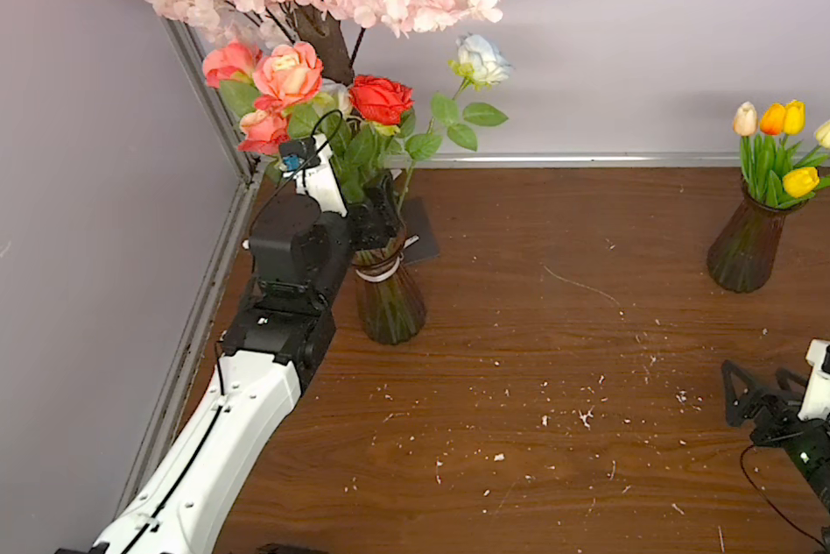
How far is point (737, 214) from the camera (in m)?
0.961
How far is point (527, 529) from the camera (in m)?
0.819
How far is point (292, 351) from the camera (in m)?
0.550
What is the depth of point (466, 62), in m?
0.786
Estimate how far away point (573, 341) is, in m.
0.988
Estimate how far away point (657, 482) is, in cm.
85.3
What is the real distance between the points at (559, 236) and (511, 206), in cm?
11.1
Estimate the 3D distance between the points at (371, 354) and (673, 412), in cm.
45.7
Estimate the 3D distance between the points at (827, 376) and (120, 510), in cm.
94.4
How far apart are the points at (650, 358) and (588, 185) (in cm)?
36.4
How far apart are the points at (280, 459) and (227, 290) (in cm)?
32.2
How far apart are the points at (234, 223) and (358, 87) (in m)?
0.583
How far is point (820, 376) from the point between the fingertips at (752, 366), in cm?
11.0
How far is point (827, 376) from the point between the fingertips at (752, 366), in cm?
11.8
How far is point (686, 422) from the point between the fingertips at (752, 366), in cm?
14.5
